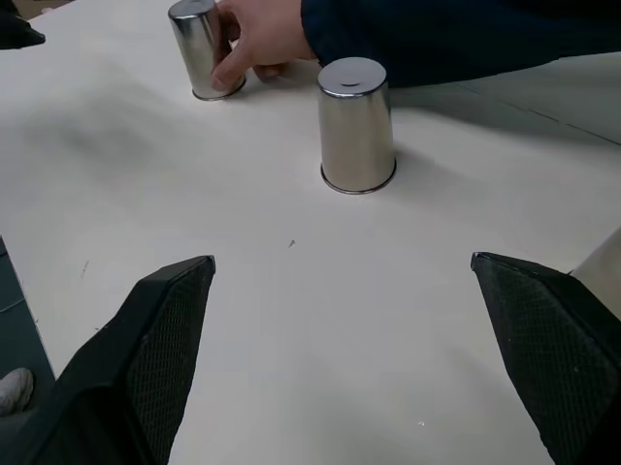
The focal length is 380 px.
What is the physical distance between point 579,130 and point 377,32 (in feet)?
0.581

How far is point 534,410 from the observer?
74mm

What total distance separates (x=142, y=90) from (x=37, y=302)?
0.840 feet

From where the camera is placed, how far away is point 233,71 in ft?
1.192

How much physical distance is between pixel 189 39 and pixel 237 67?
0.049m

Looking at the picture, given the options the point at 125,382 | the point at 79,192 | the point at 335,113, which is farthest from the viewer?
the point at 79,192

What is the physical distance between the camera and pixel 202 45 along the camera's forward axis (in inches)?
14.03

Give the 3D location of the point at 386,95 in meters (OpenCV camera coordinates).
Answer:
(0.052, -0.088, 0.245)

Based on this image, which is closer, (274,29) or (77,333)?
(77,333)

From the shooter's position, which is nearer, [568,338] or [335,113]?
[568,338]

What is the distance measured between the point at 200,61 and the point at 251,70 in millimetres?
69

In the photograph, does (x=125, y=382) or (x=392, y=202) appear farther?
(x=392, y=202)

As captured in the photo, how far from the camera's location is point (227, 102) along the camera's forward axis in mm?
386

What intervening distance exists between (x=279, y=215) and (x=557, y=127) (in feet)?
0.766

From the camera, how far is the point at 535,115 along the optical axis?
1.032ft

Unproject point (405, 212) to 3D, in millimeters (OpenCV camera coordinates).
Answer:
(71, -14, 273)

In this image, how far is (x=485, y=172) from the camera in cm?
28.5

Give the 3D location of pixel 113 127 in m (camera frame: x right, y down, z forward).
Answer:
(-0.194, -0.106, 0.383)

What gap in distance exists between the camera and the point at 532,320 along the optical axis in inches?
3.02

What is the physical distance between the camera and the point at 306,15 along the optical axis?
313 mm

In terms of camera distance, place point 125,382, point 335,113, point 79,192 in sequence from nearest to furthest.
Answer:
1. point 125,382
2. point 335,113
3. point 79,192

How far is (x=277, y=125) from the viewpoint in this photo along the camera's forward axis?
0.352m
